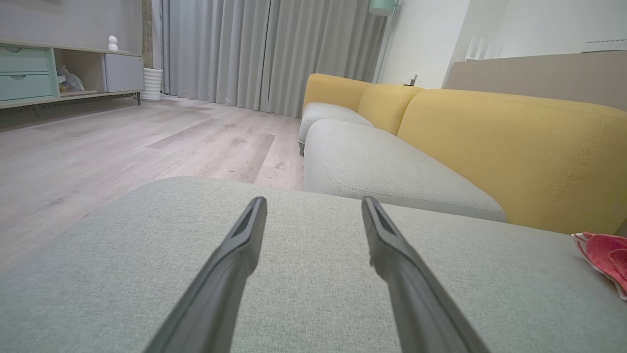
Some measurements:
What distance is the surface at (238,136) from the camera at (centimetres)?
About 206.5 centimetres from the camera.
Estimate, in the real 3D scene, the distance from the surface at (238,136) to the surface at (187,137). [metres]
They're about 0.423 metres apart.
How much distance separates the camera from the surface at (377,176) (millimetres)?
That's 668 millimetres.
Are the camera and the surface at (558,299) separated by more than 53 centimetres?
No
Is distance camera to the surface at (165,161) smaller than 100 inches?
Yes
